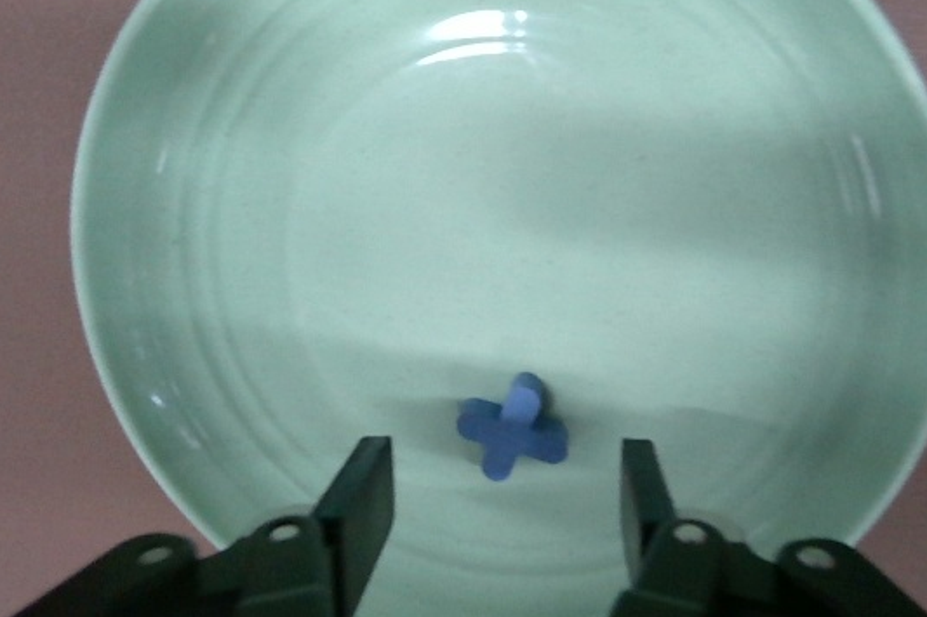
Can you see the green plate? (yes/no) yes
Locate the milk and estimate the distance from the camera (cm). not in the image
